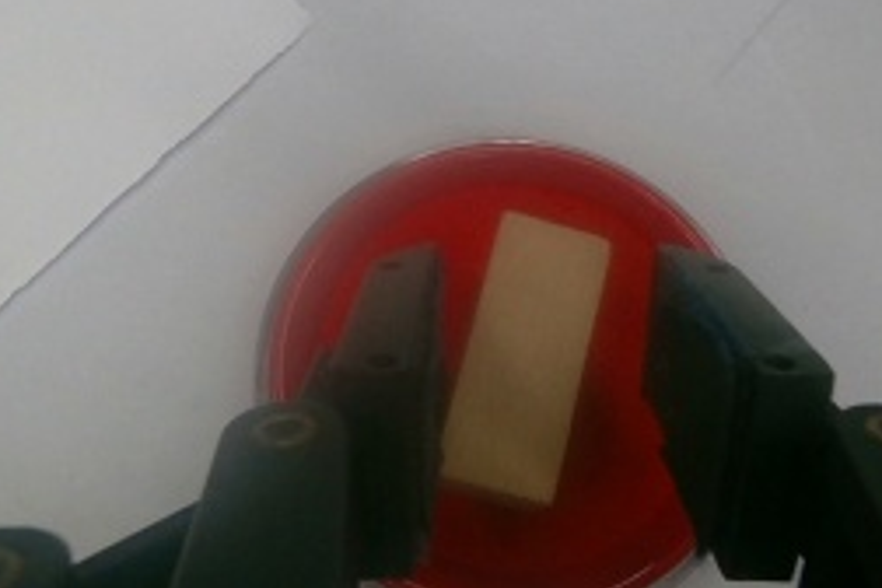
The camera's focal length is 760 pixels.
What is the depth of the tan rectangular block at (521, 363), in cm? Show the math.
Actual size ~ 3.5 cm
Edges: (492, 492), (554, 226)
Size in the image = sqrt((554 - 492)**2 + (492 - 226)**2) = 273 px
Distance from the camera = focal length * actual size / size in the image = 760 * 3.5 / 273 = 9.7 cm
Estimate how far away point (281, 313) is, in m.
0.118
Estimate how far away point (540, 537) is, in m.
0.112
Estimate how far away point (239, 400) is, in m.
0.128
